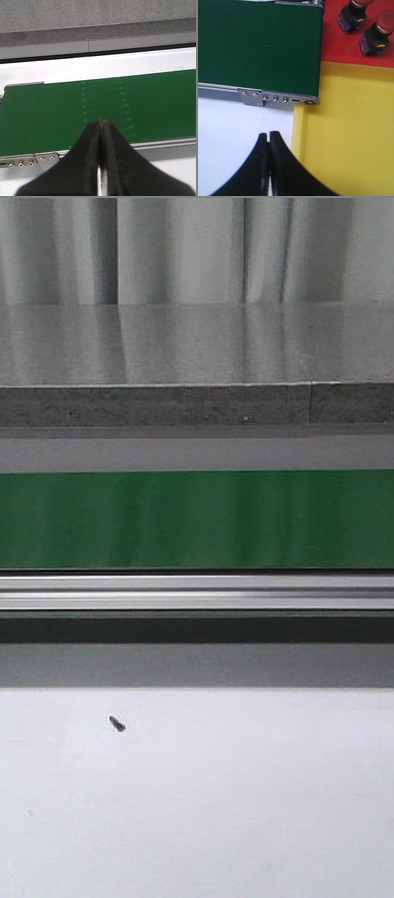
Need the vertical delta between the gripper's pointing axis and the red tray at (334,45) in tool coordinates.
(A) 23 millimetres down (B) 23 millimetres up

B

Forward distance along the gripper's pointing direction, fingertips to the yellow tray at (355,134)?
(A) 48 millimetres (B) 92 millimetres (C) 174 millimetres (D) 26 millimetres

C

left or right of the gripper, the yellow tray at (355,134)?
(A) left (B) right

B

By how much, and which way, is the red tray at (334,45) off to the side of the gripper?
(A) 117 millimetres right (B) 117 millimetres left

A

